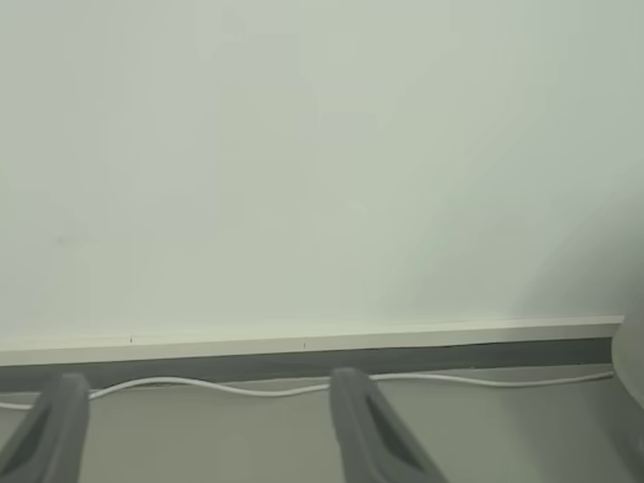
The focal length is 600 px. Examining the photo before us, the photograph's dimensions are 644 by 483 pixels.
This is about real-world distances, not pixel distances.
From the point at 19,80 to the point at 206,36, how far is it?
0.17 metres

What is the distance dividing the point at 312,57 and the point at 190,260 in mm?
244

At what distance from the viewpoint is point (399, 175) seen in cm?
66.4

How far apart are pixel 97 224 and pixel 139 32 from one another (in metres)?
0.20

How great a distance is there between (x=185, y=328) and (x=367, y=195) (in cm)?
26.4

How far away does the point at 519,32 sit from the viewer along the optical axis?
607 millimetres

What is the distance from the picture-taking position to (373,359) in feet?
2.57

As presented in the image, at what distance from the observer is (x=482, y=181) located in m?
0.69

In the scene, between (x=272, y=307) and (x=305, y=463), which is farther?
(x=272, y=307)

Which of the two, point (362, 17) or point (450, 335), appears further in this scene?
point (450, 335)

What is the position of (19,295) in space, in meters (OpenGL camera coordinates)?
(-0.343, -0.056, -0.646)

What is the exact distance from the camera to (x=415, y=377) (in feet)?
2.63

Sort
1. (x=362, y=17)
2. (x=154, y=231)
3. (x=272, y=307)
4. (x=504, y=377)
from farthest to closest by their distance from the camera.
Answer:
(x=504, y=377) → (x=272, y=307) → (x=154, y=231) → (x=362, y=17)

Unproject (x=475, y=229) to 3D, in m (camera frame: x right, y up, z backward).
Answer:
(0.170, 0.011, -0.722)

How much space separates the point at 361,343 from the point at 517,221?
8.86 inches

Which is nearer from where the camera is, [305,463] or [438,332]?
[305,463]

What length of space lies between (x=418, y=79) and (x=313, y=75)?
99 millimetres

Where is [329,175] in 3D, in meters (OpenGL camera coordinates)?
(0.007, 0.066, -0.647)

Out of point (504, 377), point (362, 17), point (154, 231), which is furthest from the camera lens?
point (504, 377)

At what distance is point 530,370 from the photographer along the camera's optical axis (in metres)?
0.84

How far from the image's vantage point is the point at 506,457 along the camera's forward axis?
27.61 inches

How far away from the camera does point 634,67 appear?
25.56 inches

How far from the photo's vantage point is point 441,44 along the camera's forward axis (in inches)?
23.59
